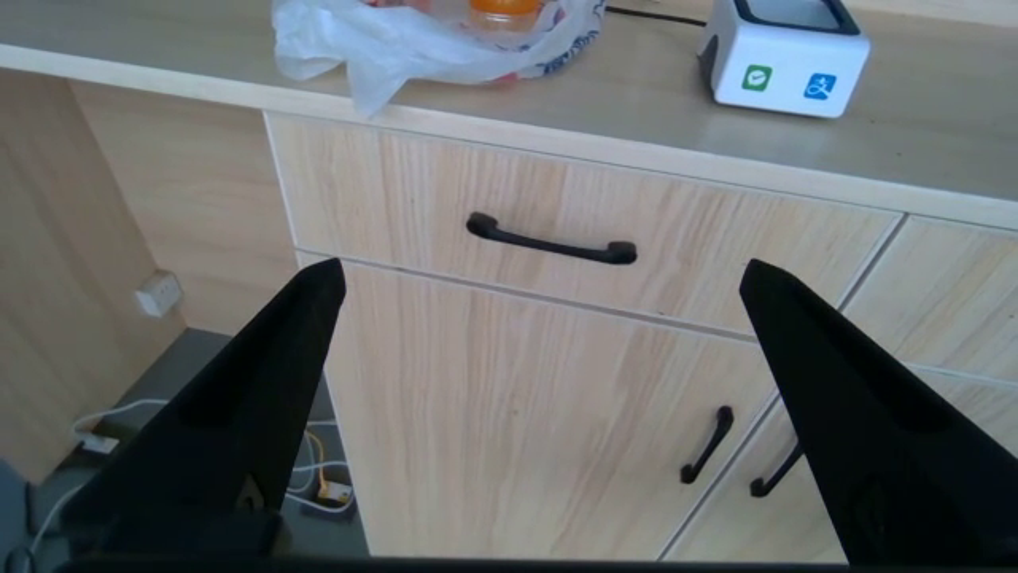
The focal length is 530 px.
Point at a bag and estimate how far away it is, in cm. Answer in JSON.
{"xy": [398, 45], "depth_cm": 34.7}
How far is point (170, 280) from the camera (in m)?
1.332
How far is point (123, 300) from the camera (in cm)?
125.4
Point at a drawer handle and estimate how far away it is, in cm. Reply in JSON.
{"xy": [482, 223], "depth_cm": 41.0}
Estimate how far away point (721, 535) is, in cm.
67.2
